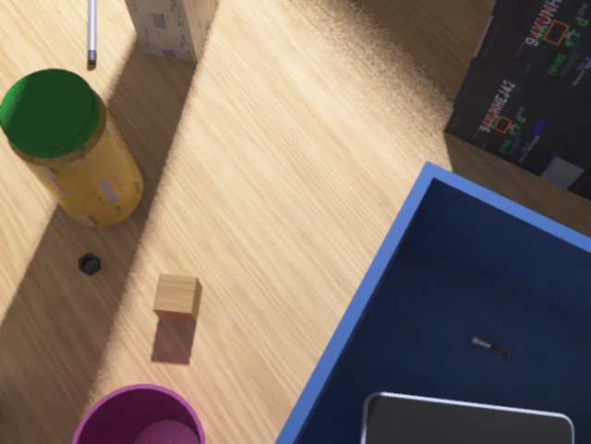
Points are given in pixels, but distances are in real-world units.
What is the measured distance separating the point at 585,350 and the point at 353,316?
22.8 cm

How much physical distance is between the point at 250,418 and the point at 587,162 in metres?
0.340

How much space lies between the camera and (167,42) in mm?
592

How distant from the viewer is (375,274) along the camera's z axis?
40.9 cm

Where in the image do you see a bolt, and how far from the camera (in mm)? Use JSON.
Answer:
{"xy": [488, 345], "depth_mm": 502}

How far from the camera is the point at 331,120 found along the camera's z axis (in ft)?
1.934

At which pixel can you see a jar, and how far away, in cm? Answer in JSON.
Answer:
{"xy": [71, 146], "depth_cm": 42.9}

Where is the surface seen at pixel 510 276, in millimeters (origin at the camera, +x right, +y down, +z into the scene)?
(171, 43, 505)

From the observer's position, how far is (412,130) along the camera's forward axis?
58.5 cm

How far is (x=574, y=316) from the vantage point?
0.508 metres

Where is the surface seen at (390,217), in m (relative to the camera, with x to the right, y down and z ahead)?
(0.083, -0.004, 0.553)

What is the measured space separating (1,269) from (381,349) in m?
0.326

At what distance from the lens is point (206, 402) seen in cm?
49.6

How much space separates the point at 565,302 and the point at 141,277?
0.343 metres

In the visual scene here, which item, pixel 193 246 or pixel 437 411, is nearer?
pixel 437 411

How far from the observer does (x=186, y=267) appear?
1.761 feet

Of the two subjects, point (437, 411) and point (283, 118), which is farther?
point (283, 118)

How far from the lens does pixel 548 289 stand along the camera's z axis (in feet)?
1.612

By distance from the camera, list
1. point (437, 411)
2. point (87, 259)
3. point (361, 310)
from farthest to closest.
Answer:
point (87, 259) → point (437, 411) → point (361, 310)
